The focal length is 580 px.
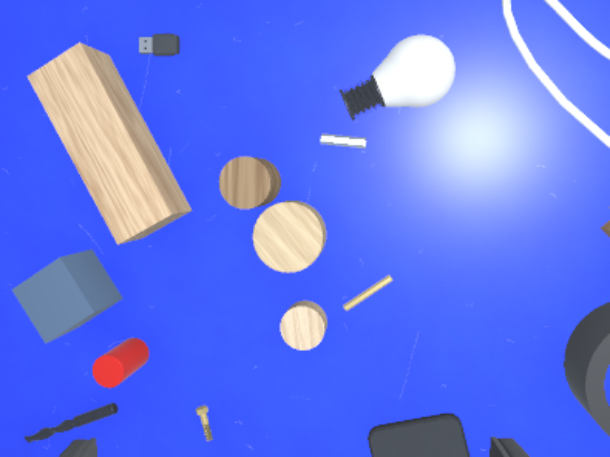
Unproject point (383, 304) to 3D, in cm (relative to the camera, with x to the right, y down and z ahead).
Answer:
(6.2, 6.1, 45.7)

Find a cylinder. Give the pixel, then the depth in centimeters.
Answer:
(289, 236), 43.4 centimeters

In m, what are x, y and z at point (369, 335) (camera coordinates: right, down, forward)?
(0.052, 0.086, 0.460)

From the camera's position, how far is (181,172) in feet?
1.540

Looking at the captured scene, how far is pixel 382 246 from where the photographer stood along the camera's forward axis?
0.453 meters

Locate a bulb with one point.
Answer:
[405,77]

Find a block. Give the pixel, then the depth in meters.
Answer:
(108,142), 0.427 meters

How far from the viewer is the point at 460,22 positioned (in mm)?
430

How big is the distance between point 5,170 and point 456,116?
1.237 ft

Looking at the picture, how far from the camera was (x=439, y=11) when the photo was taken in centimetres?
43.1

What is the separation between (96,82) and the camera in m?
0.424

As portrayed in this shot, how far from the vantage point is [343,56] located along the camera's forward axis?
0.443 m

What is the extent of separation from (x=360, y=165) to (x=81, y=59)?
22.4 centimetres

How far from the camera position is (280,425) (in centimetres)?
47.8

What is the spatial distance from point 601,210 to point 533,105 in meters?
0.092

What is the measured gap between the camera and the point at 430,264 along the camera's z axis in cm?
44.9
